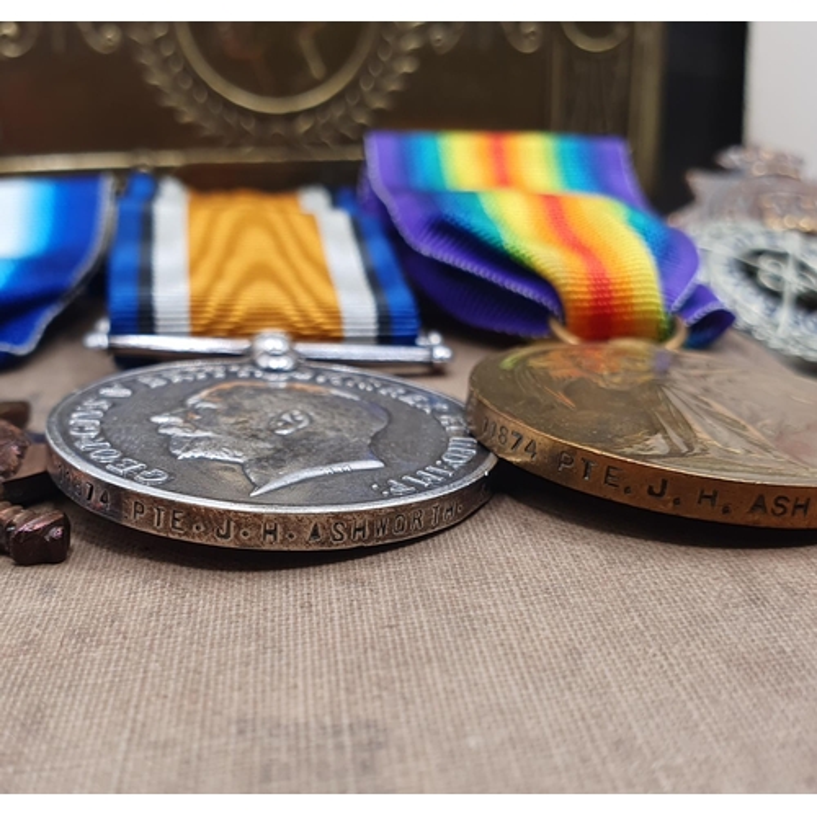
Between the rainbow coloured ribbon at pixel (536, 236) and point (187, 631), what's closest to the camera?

Point (187, 631).

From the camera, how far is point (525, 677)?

8.3 cm.

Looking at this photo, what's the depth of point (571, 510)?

10.0 cm.

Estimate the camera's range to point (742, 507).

9.3 cm.

